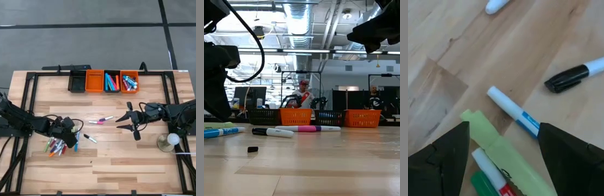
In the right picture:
How far is the yellow-green marker near 501,158 laterally from where the fingertips are? I need it in cm. Positive means right.
-0.2

Along the line the hand is pointing, how far ahead of the fingertips does the blue-and-white marker near 514,111 lie? I need it in cm.
2.4

What's the left-right separation from the fingertips to the blue-and-white marker near 514,111? I need it in cm. Positive means right.
0.9

How far is the yellow-green marker near 501,158 from the tool's pointing line, up or down, in the wrist camera image? I need it in cm. Positive means up.
-2.4

